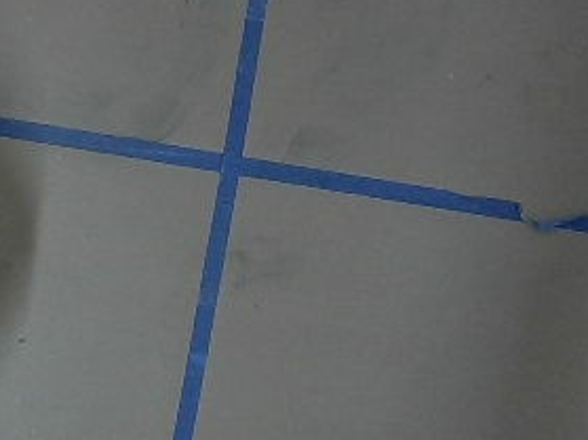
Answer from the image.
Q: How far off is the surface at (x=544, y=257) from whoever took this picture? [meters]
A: 0.527 meters
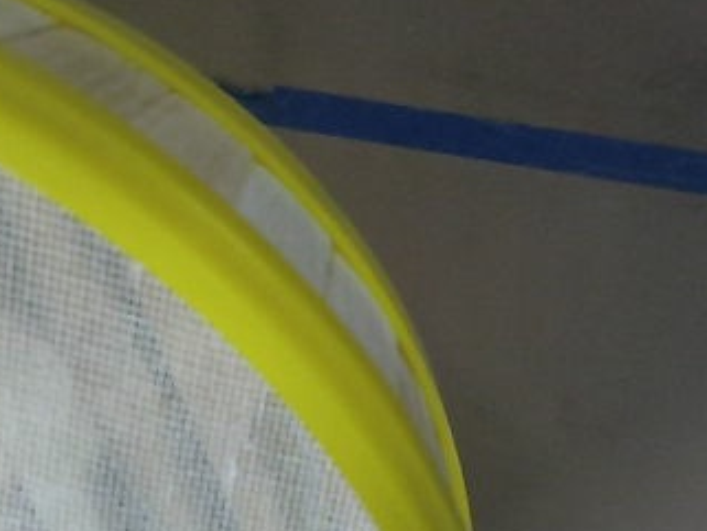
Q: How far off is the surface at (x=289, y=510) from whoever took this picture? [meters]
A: 0.155 meters
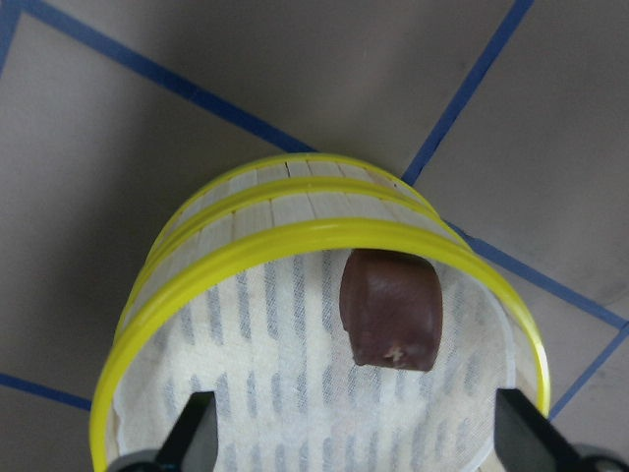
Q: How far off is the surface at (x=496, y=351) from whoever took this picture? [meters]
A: 0.247 meters
